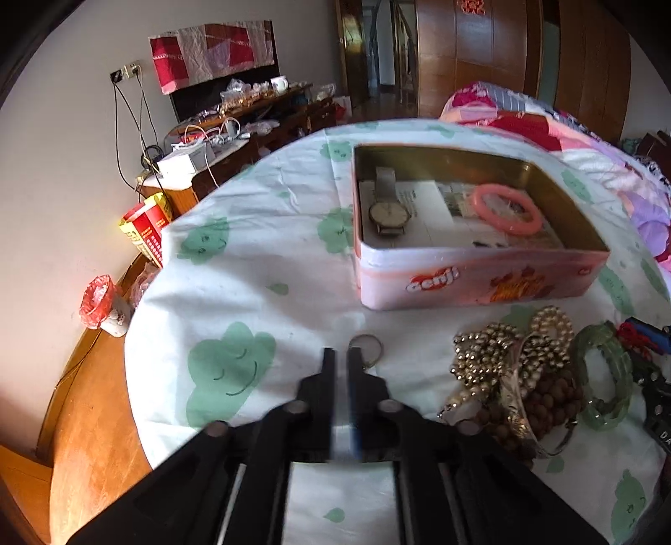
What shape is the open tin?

The open tin is rectangular with rounded corners.

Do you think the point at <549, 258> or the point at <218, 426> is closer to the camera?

Weighing the point at <549, 258> against the point at <218, 426> for camera distance, the nearer is the point at <218, 426>.

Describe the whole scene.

A dark two-fingered gripper reaches over a white surface with smiling green cloud patterns, where an open tin and a pile of beads and bangles sit. Behind it are a cluttered wooden cabinet with a cloth-covered screen, colorful bedding and brown wooden doors. A small bin and a red and yellow bag are off to the left.

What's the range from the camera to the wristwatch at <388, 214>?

The camera sees the wristwatch at <388, 214> at a depth of 18.8 cm.

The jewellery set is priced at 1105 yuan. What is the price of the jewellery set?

The jewellery set is priced at 1105 yuan.

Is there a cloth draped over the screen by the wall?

Yes, there is.

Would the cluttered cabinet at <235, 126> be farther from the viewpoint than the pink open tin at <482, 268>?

Yes.

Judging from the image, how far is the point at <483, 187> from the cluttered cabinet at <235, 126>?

The distance from the point at <483, 187> to the cluttered cabinet at <235, 126> is 112.4 cm.

